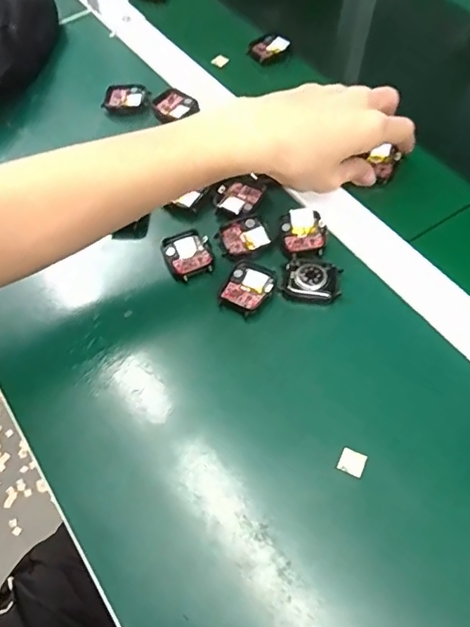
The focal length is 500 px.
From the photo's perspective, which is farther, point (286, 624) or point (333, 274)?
point (333, 274)

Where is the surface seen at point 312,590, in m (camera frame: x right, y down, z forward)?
(0.047, 0.168, 0.288)

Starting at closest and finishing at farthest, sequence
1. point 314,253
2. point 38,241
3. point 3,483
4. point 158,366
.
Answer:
point 38,241 < point 158,366 < point 314,253 < point 3,483

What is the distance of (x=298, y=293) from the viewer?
39.9 centimetres

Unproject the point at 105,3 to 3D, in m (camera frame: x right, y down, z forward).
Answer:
(-0.155, -0.365, 0.621)

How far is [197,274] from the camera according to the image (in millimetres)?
411

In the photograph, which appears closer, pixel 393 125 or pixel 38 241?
pixel 38 241

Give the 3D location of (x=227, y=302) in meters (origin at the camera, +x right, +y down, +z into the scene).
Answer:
(-0.006, -0.008, 0.397)

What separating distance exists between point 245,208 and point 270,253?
54 mm

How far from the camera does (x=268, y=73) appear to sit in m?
0.587

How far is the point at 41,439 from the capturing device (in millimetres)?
344

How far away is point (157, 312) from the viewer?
398 millimetres

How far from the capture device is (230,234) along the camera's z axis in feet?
1.413

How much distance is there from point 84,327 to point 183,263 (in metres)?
0.096

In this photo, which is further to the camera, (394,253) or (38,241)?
(394,253)

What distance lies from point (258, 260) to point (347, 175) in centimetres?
10.7

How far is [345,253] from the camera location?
42.0 cm

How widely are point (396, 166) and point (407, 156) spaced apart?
0.018 meters

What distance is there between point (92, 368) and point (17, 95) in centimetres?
34.9

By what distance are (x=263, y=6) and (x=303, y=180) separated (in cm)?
131.7

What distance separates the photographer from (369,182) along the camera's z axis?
473 mm

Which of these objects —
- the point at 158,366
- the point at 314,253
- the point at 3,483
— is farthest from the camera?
the point at 3,483

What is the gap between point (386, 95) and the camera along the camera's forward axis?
1.435ft
